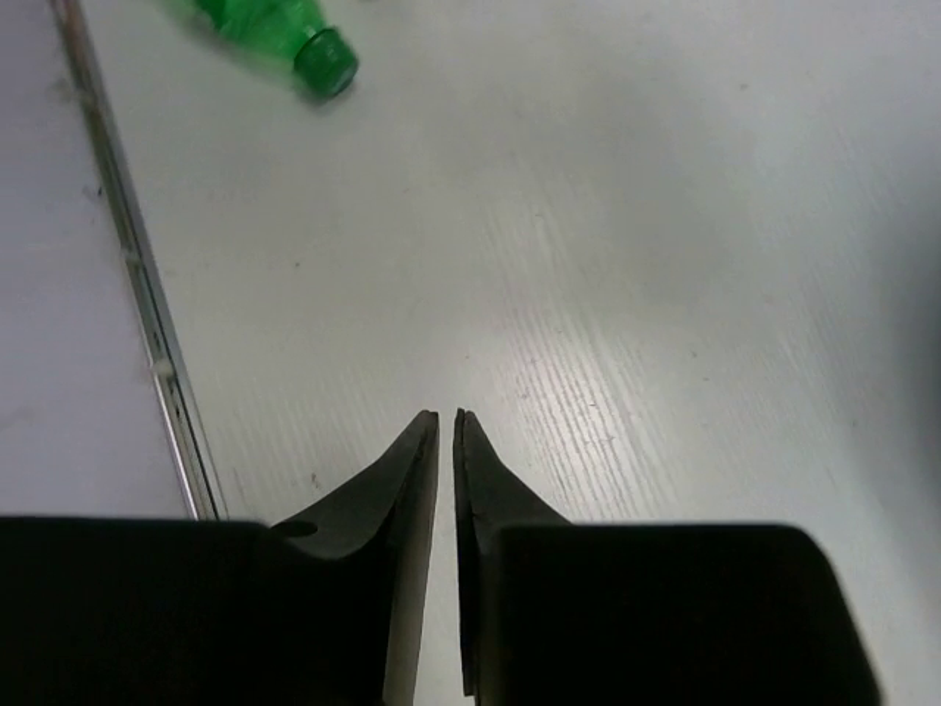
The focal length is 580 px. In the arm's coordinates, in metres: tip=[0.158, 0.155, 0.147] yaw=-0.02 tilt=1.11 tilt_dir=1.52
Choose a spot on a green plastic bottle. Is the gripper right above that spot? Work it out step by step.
Green plastic bottle: pixel (288, 30)
Spot straight below the gripper: (439, 455)
Gap right in the image ≈ -0.082 m
Gap up in the image ≈ 0.211 m
Image right, in the arm's axes = (cos(yaw), sin(yaw)) = (cos(-0.02), sin(-0.02)) = (1.000, -0.020)
Image up, in the arm's axes = (-sin(yaw), cos(yaw)) = (0.020, 1.000)
Move = gap right · image right + gap up · image up = -0.082 · (1.000, -0.020) + 0.211 · (0.020, 1.000) = (-0.078, 0.213) m
Target = tip + move = (0.158, 0.155) + (-0.078, 0.213) = (0.080, 0.368) m
Length of the move = √((-0.078)² + 0.213²) = 0.227 m
Lined up (within 0.02 m)? 0.227 ≥ 0.02, so no
